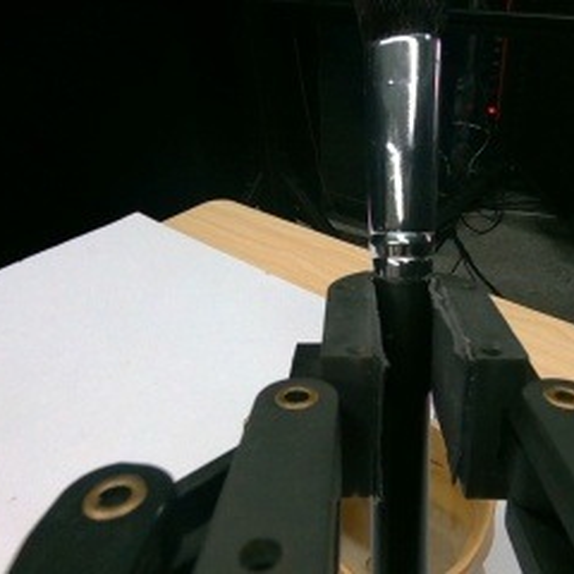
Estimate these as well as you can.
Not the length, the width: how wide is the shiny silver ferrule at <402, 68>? The shiny silver ferrule at <402, 68>: about 1.0cm.
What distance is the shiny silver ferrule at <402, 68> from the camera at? The depth is 8.2cm.
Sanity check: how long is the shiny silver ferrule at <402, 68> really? Around 3.8cm long.
